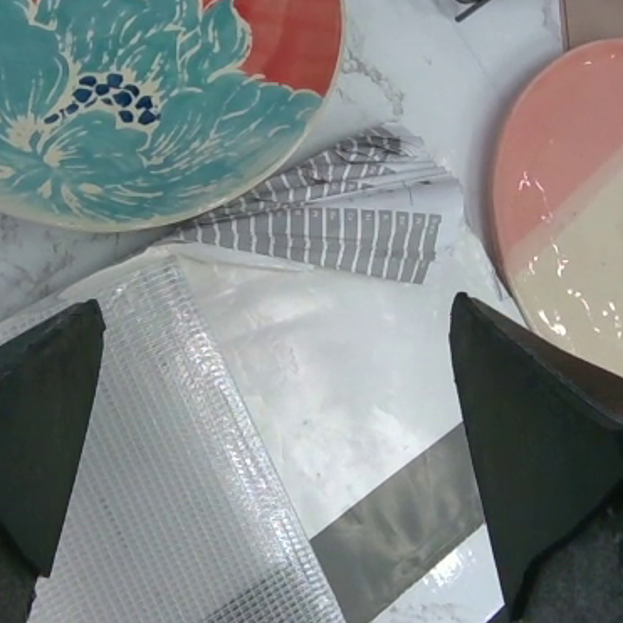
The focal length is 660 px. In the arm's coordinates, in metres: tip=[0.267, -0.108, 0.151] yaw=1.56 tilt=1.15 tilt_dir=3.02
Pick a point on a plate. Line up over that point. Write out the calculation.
Plate: pixel (86, 20)
Spot straight below the gripper: (202, 355)
Gap right in the image ~ -0.055 m
Gap up in the image ~ 0.145 m
Image right, in the arm's axes = (cos(yaw), sin(yaw)) = (cos(1.56), sin(1.56)) = (0.011, 1.000)
Image up, in the arm's axes = (-sin(yaw), cos(yaw)) = (-1.000, 0.011)
Move = gap right * image right + gap up * image up = -0.055 * (0.011, 1.000) + 0.145 * (-1.000, 0.011) = (-0.146, -0.053) m
Target = tip + move = (0.267, -0.108) + (-0.146, -0.053) = (0.121, -0.161) m
Length of the move = sqrt((-0.146)**2 + (-0.053)**2) = 0.155 m
Lined up to begin with (within 0.02 m)? 0.155 >= 0.02, so no
